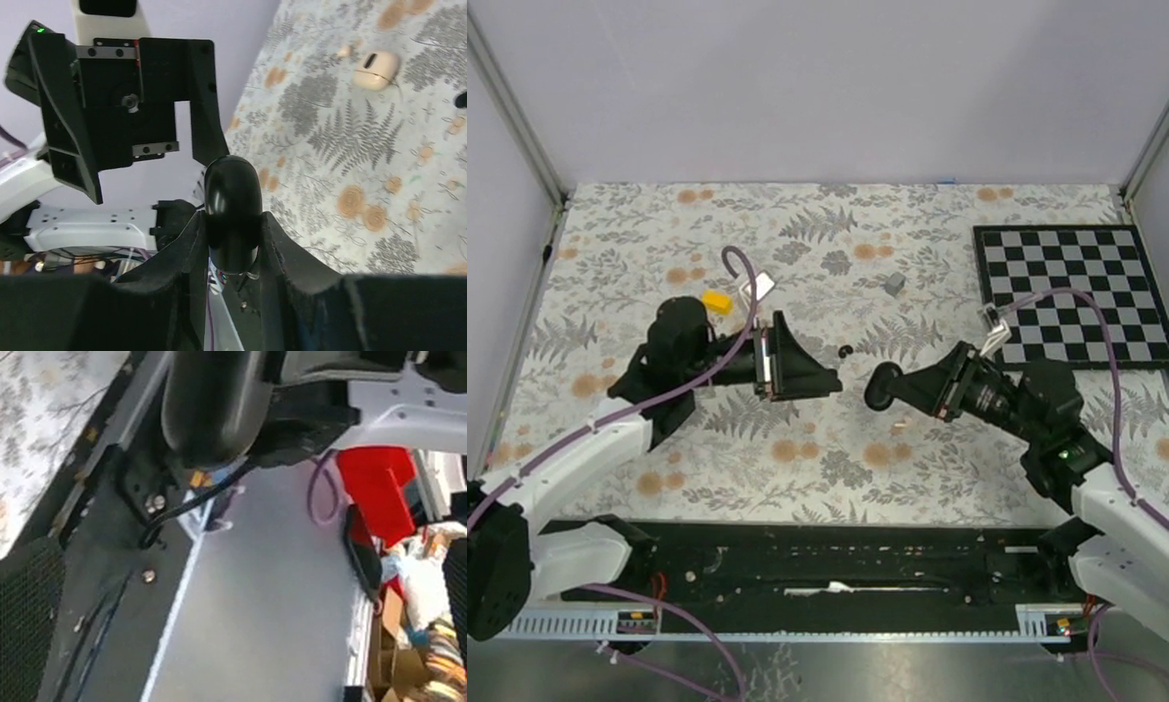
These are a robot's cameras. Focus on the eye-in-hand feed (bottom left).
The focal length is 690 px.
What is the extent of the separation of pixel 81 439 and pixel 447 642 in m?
3.360

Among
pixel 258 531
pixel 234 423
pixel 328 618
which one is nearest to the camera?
pixel 234 423

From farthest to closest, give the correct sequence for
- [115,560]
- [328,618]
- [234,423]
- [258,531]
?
[328,618] > [258,531] > [115,560] > [234,423]

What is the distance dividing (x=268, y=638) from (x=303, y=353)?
0.523m

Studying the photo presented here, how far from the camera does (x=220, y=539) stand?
2.045 feet

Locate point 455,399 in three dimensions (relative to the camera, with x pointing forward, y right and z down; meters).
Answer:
(0.504, 0.168, -0.096)

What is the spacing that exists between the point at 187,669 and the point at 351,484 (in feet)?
1.632

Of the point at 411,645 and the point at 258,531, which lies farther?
the point at 411,645

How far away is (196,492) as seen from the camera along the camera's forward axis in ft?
1.900

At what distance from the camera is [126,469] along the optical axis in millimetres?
492

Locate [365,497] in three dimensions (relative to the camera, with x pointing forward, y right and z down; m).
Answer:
(0.976, 0.190, -0.043)

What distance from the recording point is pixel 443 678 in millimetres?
3350

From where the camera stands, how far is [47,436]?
43.3cm

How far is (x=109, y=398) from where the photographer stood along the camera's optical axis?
496 millimetres

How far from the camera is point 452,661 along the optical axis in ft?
11.252

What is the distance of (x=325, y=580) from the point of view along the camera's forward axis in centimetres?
86.8

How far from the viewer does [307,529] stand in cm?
82.6

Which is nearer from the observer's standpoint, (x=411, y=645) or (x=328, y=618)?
(x=328, y=618)

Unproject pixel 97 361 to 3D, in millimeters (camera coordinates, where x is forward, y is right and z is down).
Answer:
(488, -97, -119)

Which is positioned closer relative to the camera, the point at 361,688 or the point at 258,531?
the point at 258,531

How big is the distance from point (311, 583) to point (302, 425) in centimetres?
37.1

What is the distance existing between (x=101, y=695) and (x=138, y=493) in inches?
5.50

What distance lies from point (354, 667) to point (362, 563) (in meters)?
0.149
